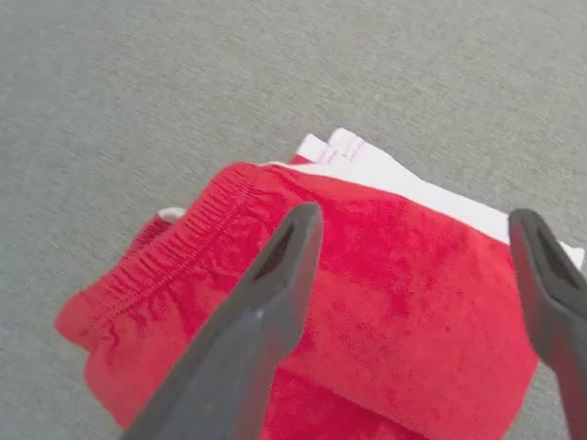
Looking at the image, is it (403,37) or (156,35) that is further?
(156,35)

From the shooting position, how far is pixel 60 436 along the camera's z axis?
0.819ft

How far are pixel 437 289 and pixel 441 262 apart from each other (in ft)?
0.037

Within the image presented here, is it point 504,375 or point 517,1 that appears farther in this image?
point 517,1

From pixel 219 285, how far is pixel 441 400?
0.096m

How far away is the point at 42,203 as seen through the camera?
287mm

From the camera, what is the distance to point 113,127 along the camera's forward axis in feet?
0.966

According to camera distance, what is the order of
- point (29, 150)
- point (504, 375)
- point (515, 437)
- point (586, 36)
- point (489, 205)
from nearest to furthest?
1. point (504, 375)
2. point (515, 437)
3. point (489, 205)
4. point (586, 36)
5. point (29, 150)

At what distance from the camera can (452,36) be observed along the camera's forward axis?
0.276 metres

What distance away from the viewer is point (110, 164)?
28.6 cm

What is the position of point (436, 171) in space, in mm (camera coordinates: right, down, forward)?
(75, -25, 243)

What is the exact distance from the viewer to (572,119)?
0.239 meters

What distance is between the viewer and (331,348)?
189 millimetres

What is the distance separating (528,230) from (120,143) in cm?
24.9

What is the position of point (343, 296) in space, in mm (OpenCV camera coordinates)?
(21, 31, 197)

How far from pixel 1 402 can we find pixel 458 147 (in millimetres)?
257

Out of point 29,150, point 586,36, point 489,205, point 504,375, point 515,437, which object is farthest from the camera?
point 29,150

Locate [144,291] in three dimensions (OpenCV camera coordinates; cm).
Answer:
(-5.6, 2.7, 20.4)

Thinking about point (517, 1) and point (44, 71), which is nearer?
point (517, 1)

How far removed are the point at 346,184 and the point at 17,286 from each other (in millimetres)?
177

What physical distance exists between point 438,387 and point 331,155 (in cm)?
12.2

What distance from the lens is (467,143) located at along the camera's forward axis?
9.68 inches

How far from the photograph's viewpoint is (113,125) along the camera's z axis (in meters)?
0.295
